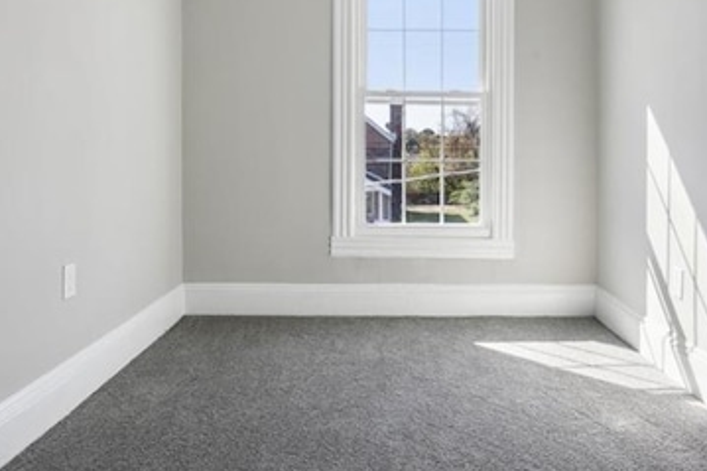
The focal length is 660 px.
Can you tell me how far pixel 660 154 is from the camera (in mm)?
2820

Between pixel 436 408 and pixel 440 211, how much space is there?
158cm

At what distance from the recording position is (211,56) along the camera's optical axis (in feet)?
12.4

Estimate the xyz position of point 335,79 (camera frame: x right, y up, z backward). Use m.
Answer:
(-0.10, 0.90, -3.74)

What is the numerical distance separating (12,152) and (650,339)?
2705mm

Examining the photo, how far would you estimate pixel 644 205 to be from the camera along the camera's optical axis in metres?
3.03

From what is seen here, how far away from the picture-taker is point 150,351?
3307 mm

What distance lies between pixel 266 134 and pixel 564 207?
1.78 meters

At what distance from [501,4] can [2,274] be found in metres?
2.83

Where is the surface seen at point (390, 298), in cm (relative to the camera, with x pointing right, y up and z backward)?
(23, -36, -389)

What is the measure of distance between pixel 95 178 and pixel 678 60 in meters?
2.46

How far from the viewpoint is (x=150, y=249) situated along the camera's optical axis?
344cm

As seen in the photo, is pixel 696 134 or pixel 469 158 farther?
pixel 469 158

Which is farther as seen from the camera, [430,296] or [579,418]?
[430,296]

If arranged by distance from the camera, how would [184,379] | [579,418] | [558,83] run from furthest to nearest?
[558,83], [184,379], [579,418]

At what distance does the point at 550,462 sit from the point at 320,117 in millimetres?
2337

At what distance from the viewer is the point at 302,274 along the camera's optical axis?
391cm

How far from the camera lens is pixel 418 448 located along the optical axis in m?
2.21

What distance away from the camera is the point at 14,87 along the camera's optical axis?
7.09 feet

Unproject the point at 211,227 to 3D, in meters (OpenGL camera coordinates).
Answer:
(-0.81, 0.06, -3.90)

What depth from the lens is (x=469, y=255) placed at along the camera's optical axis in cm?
383

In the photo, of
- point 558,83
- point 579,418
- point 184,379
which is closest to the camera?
point 579,418

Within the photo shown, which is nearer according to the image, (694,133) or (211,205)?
(694,133)
